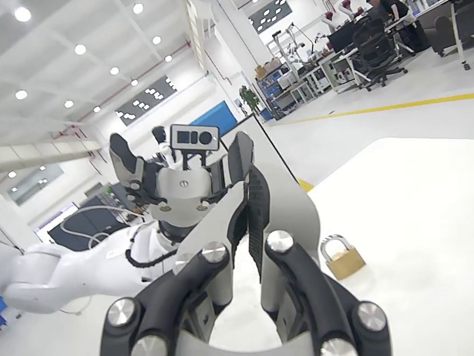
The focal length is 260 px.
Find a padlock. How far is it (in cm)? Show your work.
Pixel: (346, 261)
Endpoints: (327, 263), (353, 246)
Span in pixels = sqrt((353 - 327)^2 + (263 - 246)^2) = 31 px
True span ≈ 4.1 cm
Distance = focal length * true span / span in pixels = 260 * 4.1 / 31 = 34.4 cm
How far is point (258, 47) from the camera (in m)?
5.17
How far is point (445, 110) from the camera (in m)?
2.08
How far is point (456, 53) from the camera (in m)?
3.06
